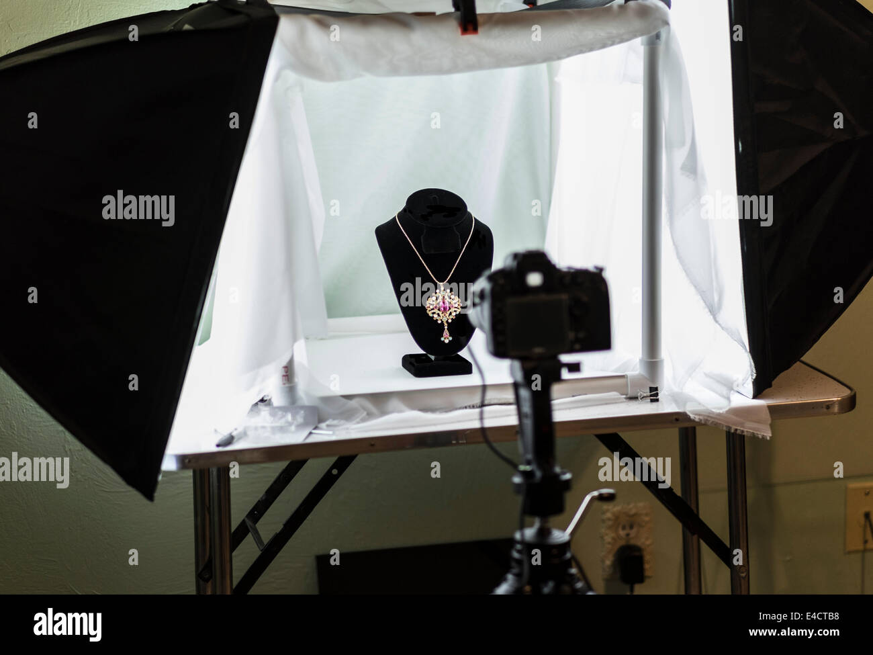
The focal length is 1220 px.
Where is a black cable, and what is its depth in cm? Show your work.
Pixel: (508, 462)
Edge pixels: (471, 346), (524, 588)
Span in the image = sqrt((524 - 471)^2 + (588 - 346)^2) = 248 px
Real span ≈ 25.2 cm
Depth = focal length * real span / span in the image = 1220 * 25.2 / 248 = 124.0 cm
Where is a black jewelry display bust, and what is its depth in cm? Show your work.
Pixel: (440, 255)
Edge pixels: (433, 189), (435, 375)
Span in the image = sqrt((435 - 433)^2 + (375 - 189)^2) = 186 px
Real span ≈ 26.9 cm
Depth = focal length * real span / span in the image = 1220 * 26.9 / 186 = 176.4 cm
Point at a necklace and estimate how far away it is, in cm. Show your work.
Pixel: (441, 297)
Edge pixels: (399, 213), (450, 340)
Span in the image = sqrt((450 - 399)^2 + (340 - 213)^2) = 137 px
Real span ≈ 19.5 cm
Depth = focal length * real span / span in the image = 1220 * 19.5 / 137 = 173.6 cm
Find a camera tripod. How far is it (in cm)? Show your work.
Pixel: (543, 492)
Edge pixels: (536, 361), (548, 593)
Span in the image = sqrt((548 - 536)^2 + (593 - 361)^2) = 232 px
Real span ≈ 23.3 cm
Depth = focal length * real span / span in the image = 1220 * 23.3 / 232 = 122.5 cm
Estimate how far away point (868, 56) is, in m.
1.591
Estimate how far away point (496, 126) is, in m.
2.025
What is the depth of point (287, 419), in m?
1.504
